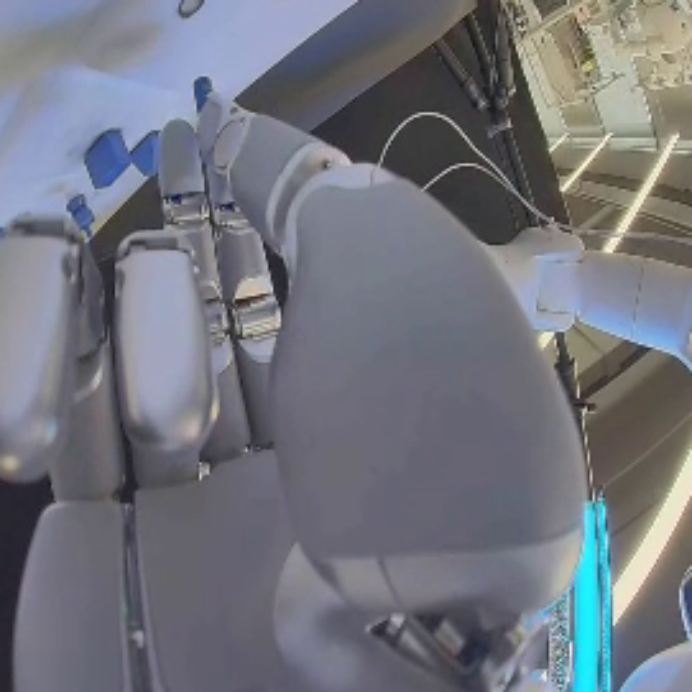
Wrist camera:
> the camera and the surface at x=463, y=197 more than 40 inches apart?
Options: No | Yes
No
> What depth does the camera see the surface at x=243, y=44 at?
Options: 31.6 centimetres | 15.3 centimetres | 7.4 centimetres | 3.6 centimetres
15.3 centimetres
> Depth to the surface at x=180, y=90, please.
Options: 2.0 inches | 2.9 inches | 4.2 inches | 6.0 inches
6.0 inches
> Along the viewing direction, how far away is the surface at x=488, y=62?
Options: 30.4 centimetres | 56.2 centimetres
56.2 centimetres
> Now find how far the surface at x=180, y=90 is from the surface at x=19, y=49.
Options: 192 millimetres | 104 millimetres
104 millimetres
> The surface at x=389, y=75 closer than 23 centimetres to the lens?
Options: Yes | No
No
